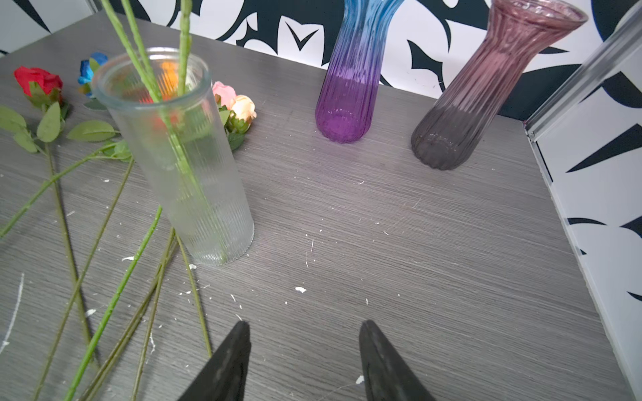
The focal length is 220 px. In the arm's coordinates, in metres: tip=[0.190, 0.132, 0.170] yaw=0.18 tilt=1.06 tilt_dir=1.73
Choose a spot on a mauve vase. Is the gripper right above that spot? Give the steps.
Mauve vase: pixel (351, 84)
Going straight down, the gripper lands at: (297, 353)
Error right in the image ~ 0.075 m
Error up in the image ~ 0.322 m
Image right, in the arm's axes = (cos(yaw), sin(yaw)) = (cos(0.18), sin(0.18)) = (0.984, 0.179)
Image up, in the arm's axes = (-sin(yaw), cos(yaw)) = (-0.179, 0.984)
Move = error right * image right + error up * image up = 0.075 * (0.984, 0.179) + 0.322 * (-0.179, 0.984) = (0.016, 0.330) m
New position = tip + move = (0.190, 0.132) + (0.016, 0.330) = (0.206, 0.462) m
Distance to move = sqrt(0.016**2 + 0.330**2) = 0.330 m
Lined up (within 0.02 m)? 0.330 >= 0.02, so no
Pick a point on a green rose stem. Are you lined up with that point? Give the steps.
Green rose stem: pixel (77, 288)
Going straight down, the gripper lands at: (297, 353)
Error right in the image ~ -0.250 m
Error up in the image ~ 0.059 m
Image right, in the arm's axes = (cos(yaw), sin(yaw)) = (cos(0.18), sin(0.18)) = (0.984, 0.179)
Image up, in the arm's axes = (-sin(yaw), cos(yaw)) = (-0.179, 0.984)
Move = error right * image right + error up * image up = -0.250 * (0.984, 0.179) + 0.059 * (-0.179, 0.984) = (-0.257, 0.013) m
New position = tip + move = (0.190, 0.132) + (-0.257, 0.013) = (-0.067, 0.145) m
Distance to move = sqrt((-0.257)**2 + 0.013**2) = 0.257 m
Lined up (within 0.02 m)? 0.257 >= 0.02, so no
